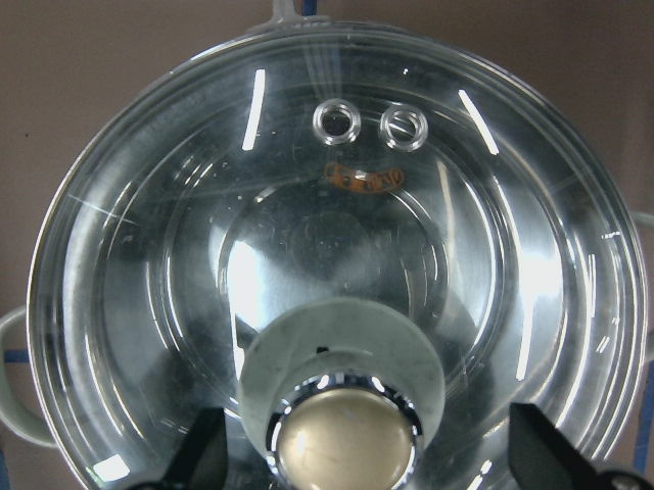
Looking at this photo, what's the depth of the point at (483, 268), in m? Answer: about 0.266 metres
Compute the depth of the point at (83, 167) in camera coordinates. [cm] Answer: about 16.8 centimetres
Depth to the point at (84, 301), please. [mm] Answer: about 194 millimetres
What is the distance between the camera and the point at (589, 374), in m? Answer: about 0.199 metres
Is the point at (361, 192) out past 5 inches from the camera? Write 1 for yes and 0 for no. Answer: 1
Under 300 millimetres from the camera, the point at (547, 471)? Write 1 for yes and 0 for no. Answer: 1
